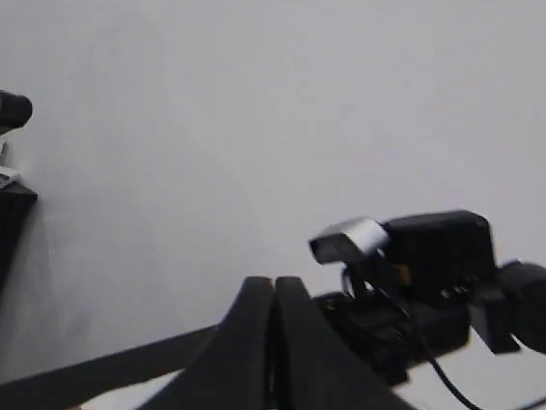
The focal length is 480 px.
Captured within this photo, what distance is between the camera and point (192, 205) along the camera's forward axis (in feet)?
3.420

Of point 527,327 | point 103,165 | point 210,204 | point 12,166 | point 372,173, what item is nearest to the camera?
point 527,327

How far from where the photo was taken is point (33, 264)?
1.342m

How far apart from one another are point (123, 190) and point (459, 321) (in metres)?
0.941

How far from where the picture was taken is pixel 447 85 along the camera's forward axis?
0.757 m

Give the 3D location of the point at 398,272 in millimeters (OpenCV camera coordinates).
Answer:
(95, 50, 367)

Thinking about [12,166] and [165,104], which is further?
[12,166]

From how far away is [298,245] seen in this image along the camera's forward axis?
2.988 ft

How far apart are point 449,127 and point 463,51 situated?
0.391 feet

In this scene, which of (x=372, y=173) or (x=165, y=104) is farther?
(x=165, y=104)

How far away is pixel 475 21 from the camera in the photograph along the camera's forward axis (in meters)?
0.736

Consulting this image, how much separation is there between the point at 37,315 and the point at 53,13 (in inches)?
33.20

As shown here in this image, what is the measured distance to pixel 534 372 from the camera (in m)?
0.728

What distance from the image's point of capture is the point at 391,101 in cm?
80.4

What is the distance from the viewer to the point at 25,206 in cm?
134.6

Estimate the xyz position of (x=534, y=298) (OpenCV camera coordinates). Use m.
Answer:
(0.188, 0.066, 0.354)

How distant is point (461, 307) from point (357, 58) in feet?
1.874

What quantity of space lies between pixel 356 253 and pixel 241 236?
25.42 inches

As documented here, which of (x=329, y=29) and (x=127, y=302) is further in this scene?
(x=127, y=302)

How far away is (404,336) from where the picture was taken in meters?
0.340

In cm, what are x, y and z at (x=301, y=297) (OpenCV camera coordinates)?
(0.6, 2.0, 10.4)

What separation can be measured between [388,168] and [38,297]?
1.036 m

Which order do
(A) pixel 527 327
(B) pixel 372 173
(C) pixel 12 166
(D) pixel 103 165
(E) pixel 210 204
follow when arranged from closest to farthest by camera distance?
(A) pixel 527 327
(B) pixel 372 173
(E) pixel 210 204
(D) pixel 103 165
(C) pixel 12 166
